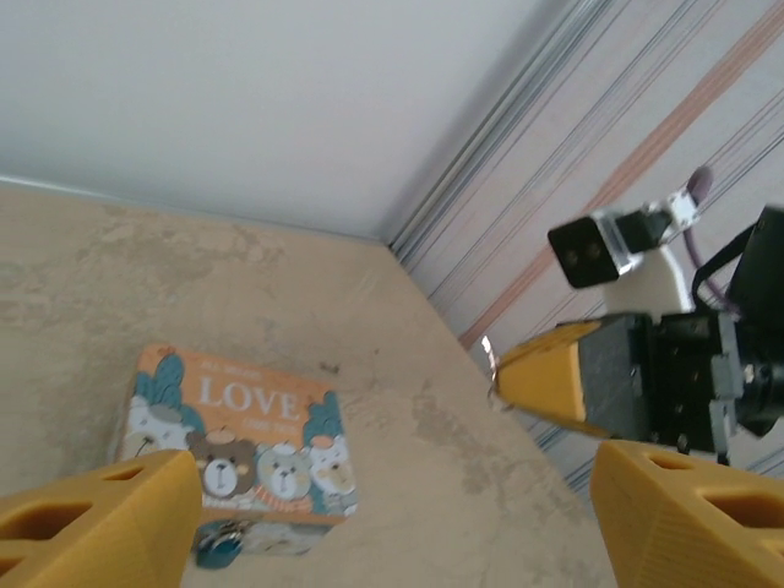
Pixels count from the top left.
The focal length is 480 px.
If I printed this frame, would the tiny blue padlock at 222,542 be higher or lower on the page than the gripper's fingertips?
In the frame, the tiny blue padlock at 222,542 appears lower than the gripper's fingertips.

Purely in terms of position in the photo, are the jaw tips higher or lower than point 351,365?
In the photo, the jaw tips appear lower than point 351,365.

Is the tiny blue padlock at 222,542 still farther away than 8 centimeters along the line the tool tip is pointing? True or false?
true

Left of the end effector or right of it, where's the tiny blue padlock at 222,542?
left

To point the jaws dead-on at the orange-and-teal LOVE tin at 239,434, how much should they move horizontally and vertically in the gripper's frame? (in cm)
You'd move 11.3 centimeters left and 18.1 centimeters down.

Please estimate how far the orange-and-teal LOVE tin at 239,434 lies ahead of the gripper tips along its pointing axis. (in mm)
About 203 millimeters.

